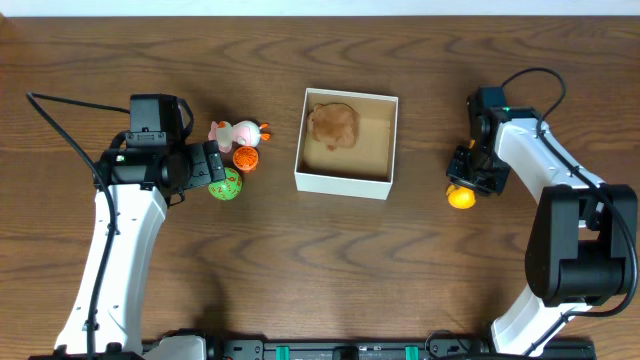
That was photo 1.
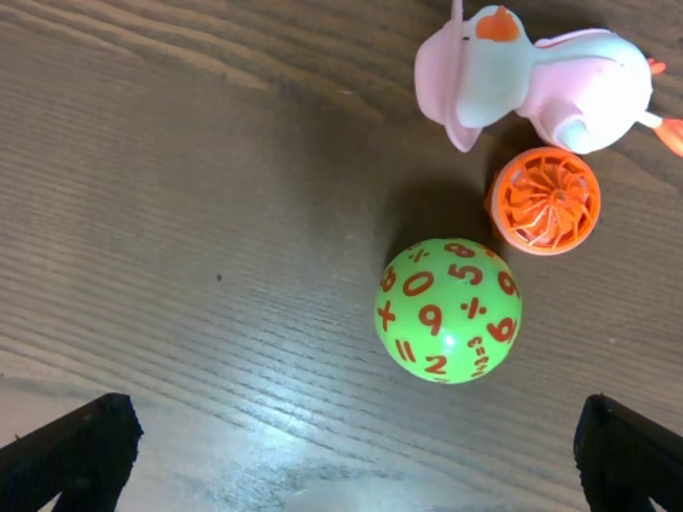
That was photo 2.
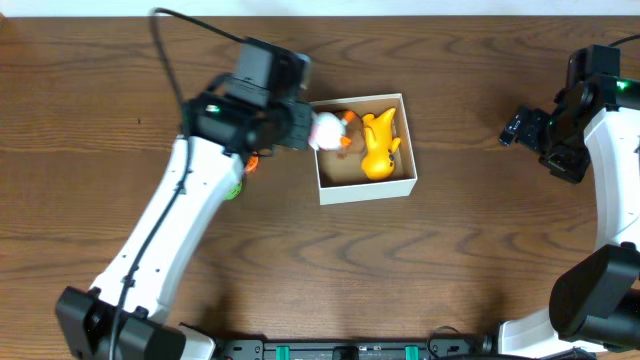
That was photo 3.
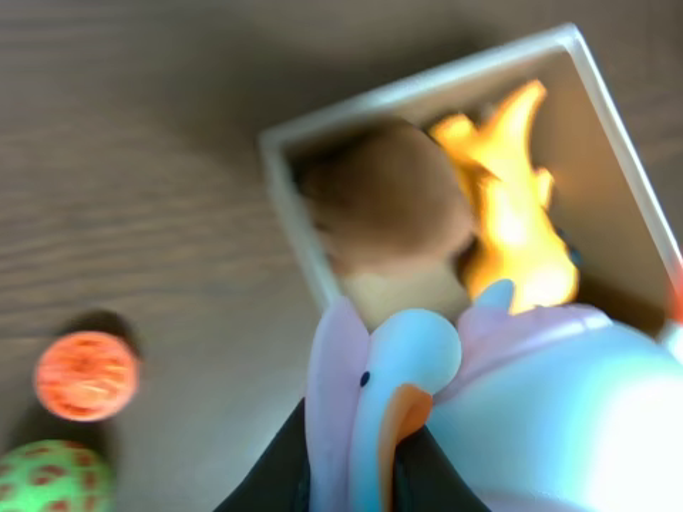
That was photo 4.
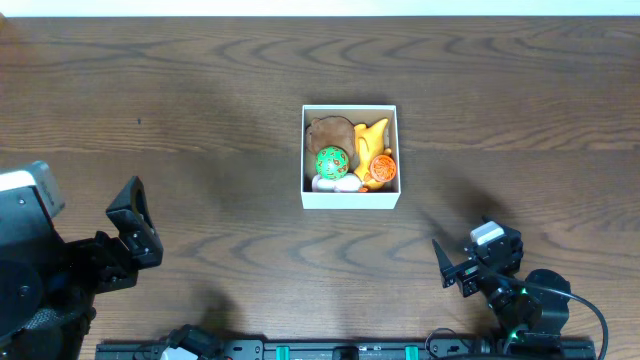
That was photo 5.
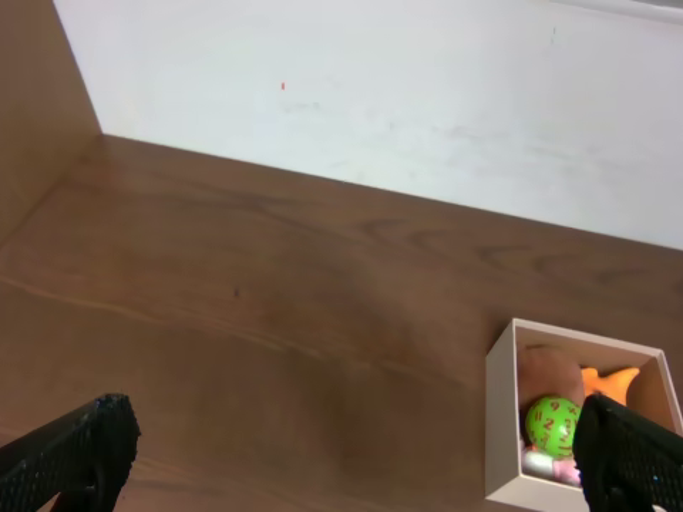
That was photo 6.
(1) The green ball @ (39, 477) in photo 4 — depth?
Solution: roughly 235 mm
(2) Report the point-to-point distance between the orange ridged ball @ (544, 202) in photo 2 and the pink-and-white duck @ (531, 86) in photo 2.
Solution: roughly 53 mm
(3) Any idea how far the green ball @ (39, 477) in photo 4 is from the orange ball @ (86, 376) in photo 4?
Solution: roughly 56 mm
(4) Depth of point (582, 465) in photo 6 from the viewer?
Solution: roughly 96 mm
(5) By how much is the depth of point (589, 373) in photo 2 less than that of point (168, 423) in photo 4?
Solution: 54 mm
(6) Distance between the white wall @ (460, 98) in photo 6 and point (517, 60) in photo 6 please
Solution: roughly 91 mm
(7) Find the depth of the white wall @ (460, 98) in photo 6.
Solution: roughly 671 mm
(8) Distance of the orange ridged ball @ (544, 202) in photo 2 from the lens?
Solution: roughly 216 mm
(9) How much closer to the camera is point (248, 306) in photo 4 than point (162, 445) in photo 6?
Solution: 217 mm
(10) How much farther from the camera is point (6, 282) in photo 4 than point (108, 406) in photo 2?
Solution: 206 mm
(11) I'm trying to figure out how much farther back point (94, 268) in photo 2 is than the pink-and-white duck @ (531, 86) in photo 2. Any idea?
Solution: roughly 51 mm
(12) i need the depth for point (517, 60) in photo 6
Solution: roughly 613 mm
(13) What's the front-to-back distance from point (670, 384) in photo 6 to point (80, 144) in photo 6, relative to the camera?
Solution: roughly 299 mm
